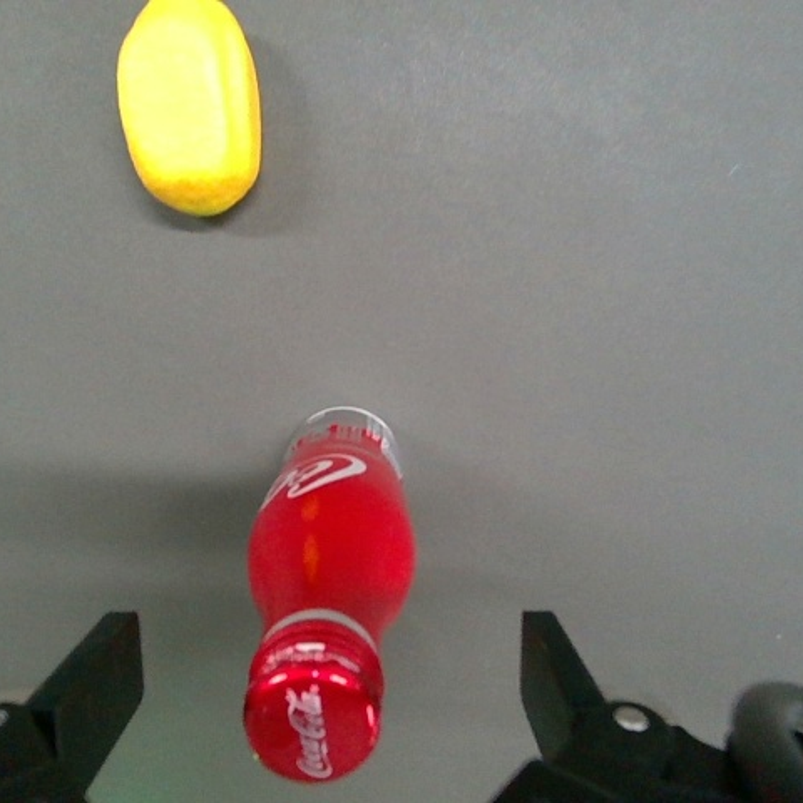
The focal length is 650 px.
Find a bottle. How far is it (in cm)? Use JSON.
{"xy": [327, 577], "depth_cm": 15.1}
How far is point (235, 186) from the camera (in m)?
0.253
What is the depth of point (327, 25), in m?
0.266
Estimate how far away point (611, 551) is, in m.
0.315
